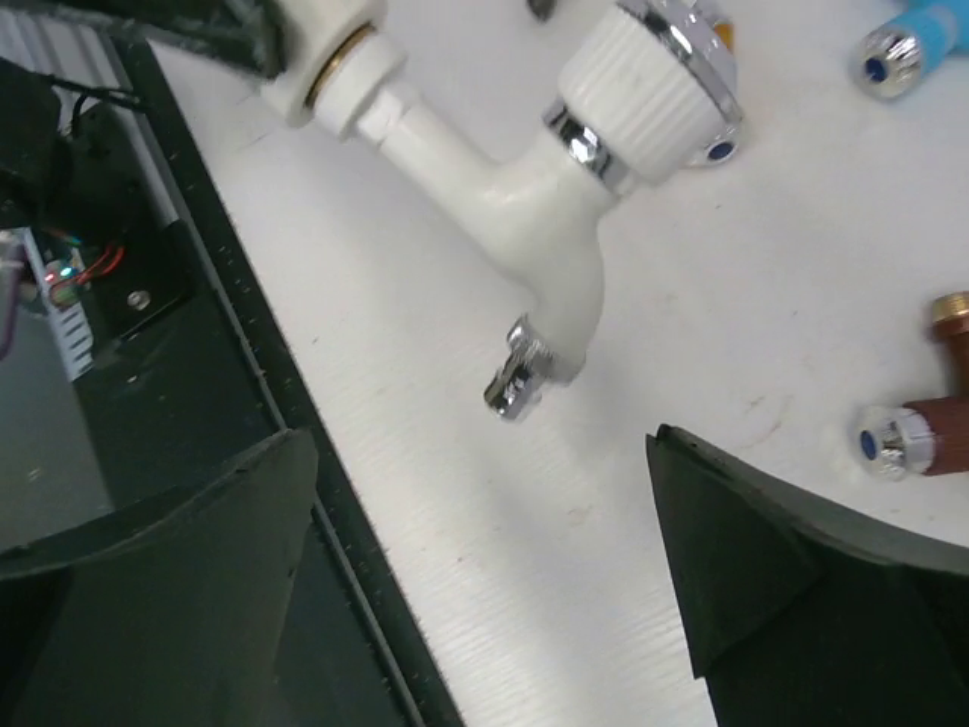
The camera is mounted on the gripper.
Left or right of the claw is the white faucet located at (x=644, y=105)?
Right.
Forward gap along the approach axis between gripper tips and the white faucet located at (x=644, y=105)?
0.047 m.
